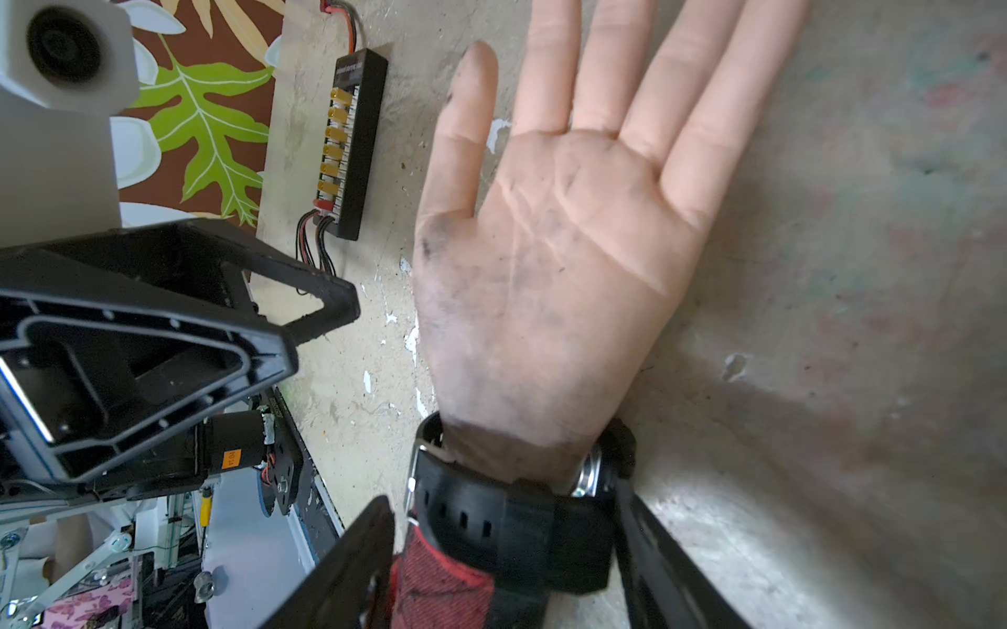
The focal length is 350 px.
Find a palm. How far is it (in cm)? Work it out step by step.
Location: (554, 280)
Edge pixels: (436, 136), (699, 251)
Apparent size = sqrt((699 - 436)**2 + (251 - 136)**2) = 287 px
Physical size ~ 8.9 cm
Distance = focal length * physical size / apparent size = 350 * 8.9 / 287 = 10.9 cm
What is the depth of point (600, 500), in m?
0.091
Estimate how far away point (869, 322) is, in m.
0.093
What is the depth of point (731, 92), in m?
0.089
